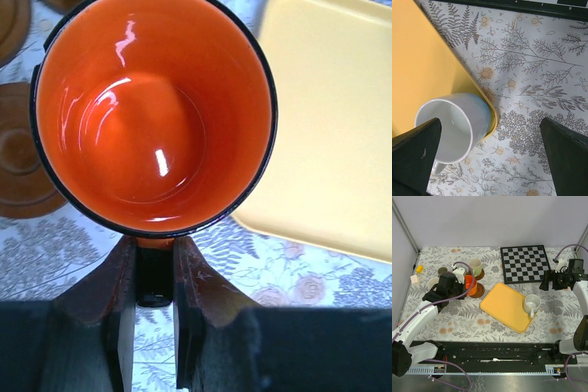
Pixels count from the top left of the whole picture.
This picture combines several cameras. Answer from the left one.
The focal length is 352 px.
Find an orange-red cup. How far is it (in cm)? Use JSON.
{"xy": [152, 114], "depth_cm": 16.0}
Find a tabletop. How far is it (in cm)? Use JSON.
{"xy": [20, 246], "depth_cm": 28.6}
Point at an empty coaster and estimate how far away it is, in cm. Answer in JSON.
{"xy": [1, 151], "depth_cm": 27.8}
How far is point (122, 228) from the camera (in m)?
0.120
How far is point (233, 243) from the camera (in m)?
0.303
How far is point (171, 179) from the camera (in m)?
0.163
